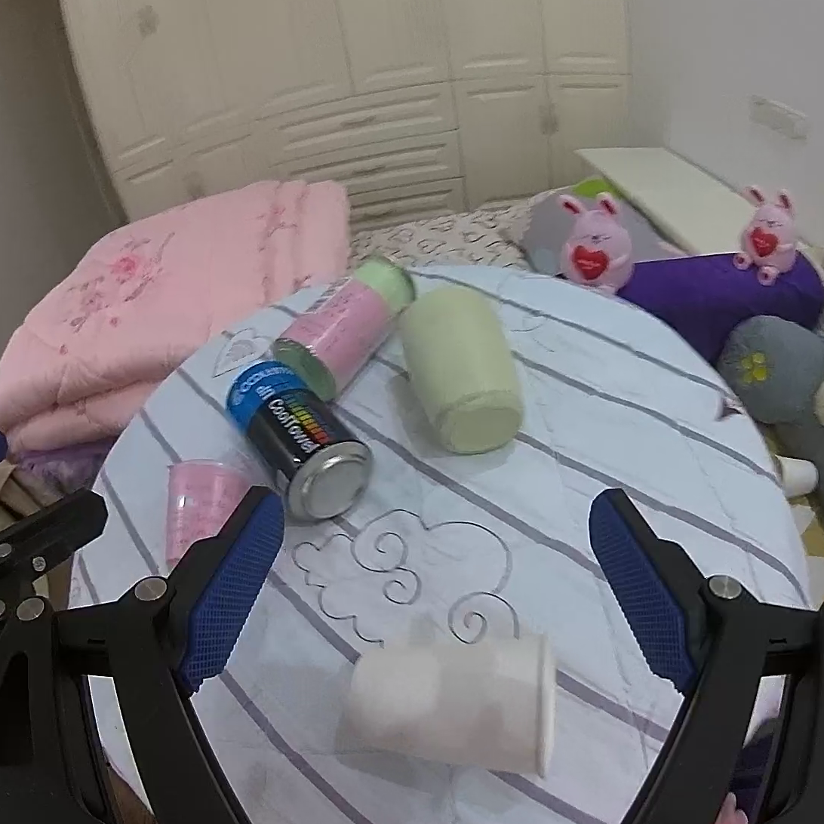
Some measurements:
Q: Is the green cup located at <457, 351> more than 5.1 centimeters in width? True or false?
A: true
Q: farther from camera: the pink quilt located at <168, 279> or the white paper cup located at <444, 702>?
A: the pink quilt
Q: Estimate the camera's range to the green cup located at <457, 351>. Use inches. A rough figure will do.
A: 12 inches
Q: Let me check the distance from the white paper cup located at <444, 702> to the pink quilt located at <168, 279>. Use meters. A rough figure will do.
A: 1.09 meters
